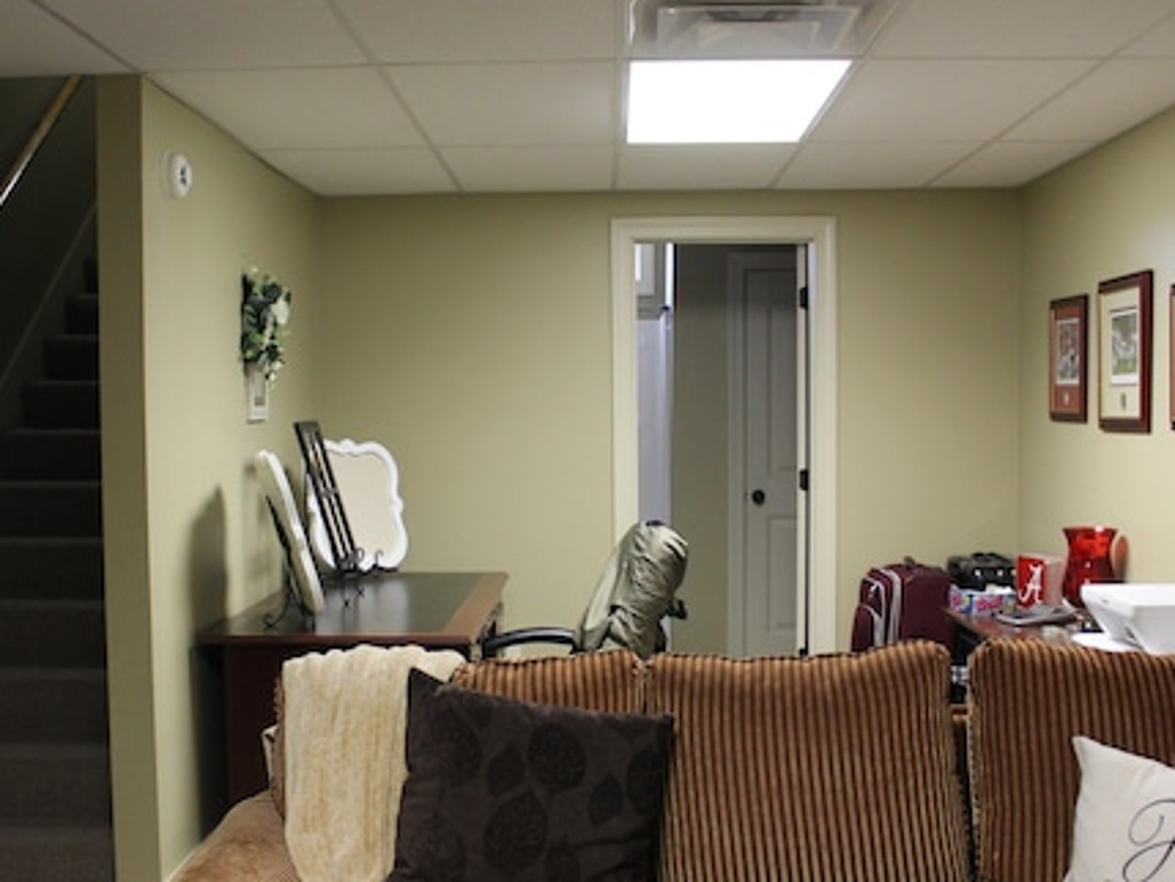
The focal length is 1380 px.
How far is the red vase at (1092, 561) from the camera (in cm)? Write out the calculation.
Endpoints: (1079, 525), (1079, 607)
Actual size ≈ 27.0 cm
Size in the image = 607 - 525 = 82 px
Distance = focal length · actual size / size in the image = 1380 · 27.0 / 82 = 454.4 cm
